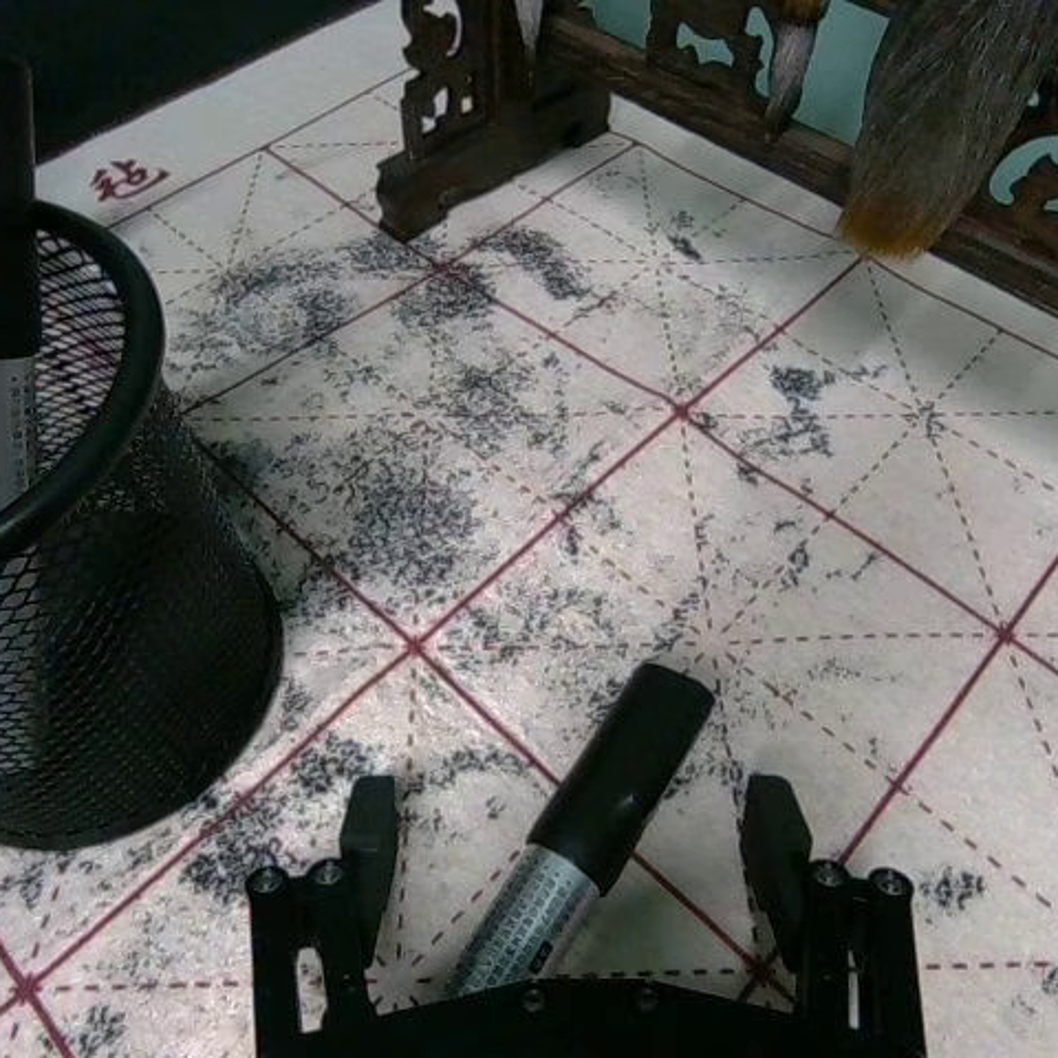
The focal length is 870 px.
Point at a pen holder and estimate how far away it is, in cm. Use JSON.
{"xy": [62, 706], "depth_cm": 14.1}
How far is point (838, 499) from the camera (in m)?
0.229
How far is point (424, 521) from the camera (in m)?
0.224
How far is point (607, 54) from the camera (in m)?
0.247
